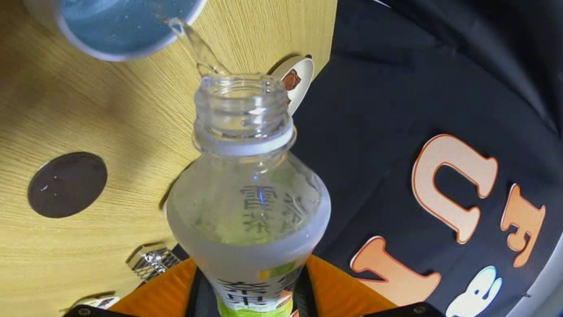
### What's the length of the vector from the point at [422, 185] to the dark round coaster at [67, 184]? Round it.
76 centimetres.

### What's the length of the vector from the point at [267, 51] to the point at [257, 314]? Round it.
35 centimetres.

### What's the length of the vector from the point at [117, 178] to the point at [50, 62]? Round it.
18 centimetres.

